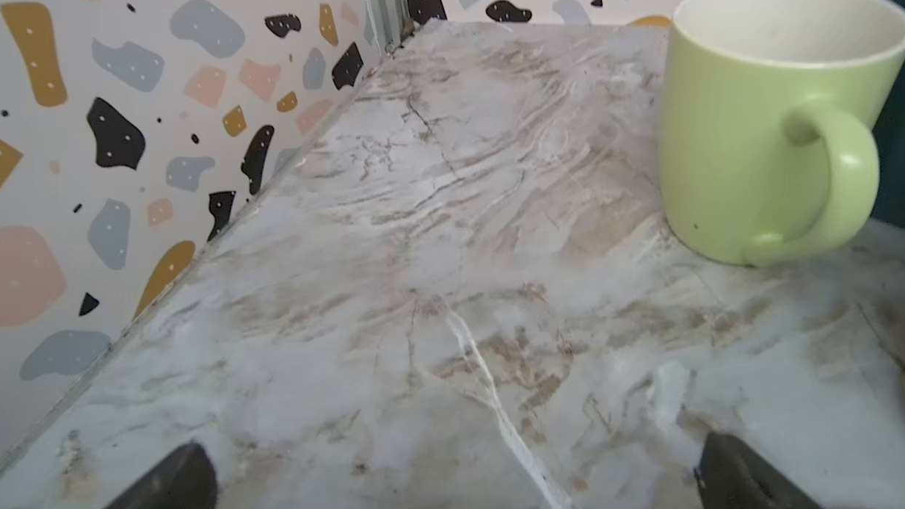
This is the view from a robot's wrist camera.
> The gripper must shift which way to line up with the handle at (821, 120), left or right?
right
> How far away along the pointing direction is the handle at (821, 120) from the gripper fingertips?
around 9.1cm
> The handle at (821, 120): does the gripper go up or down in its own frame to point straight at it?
up
